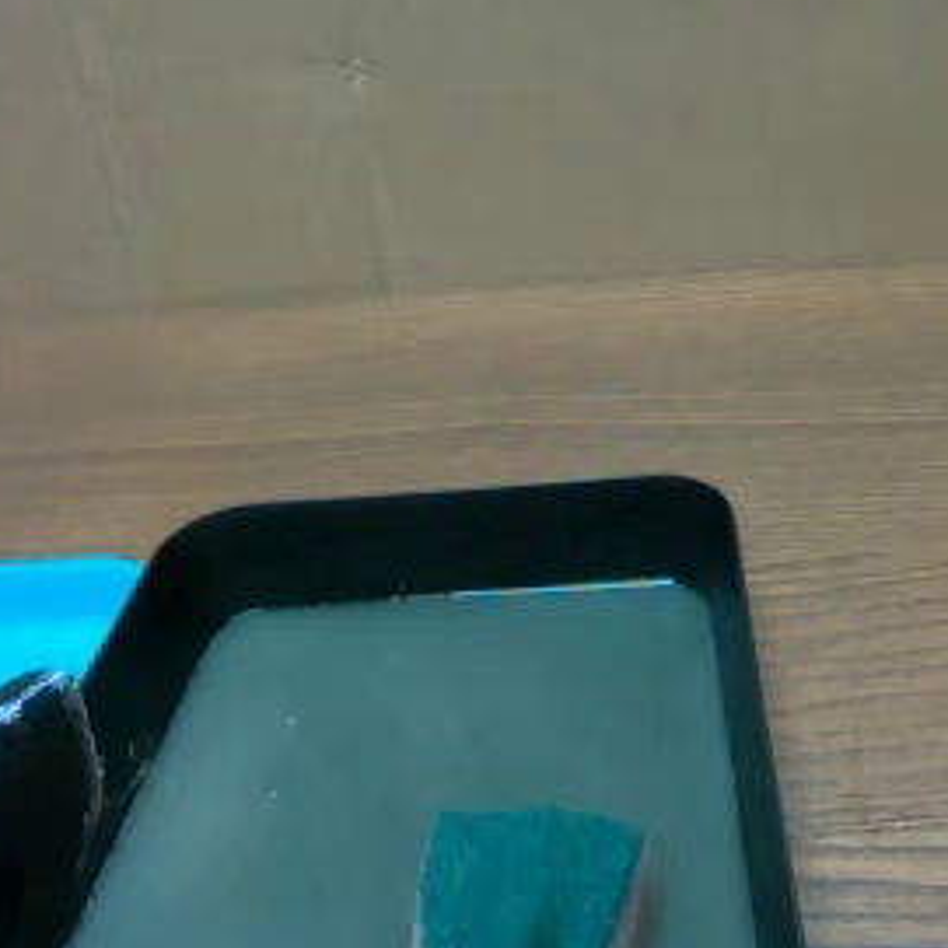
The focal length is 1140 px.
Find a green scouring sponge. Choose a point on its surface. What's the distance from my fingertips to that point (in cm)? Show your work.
Where the fingertips would meet: at (627, 734), depth ≈ 9.5 cm
Green scouring sponge: at (526, 869), depth ≈ 26.0 cm
Ahead = object depth − fingertip depth = 26.0 − 9.5 = 16.5 cm
Right of the fingertips ≈ -2.4 cm
Down from the fingertips ≈ 9.2 cm
Total distance = √(ahead² + right² + down²) = √(16.5² + (-2.4)² + 9.2²) = 19.0 cm
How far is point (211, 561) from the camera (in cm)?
37.7
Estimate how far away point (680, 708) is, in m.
0.34
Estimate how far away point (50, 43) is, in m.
0.59
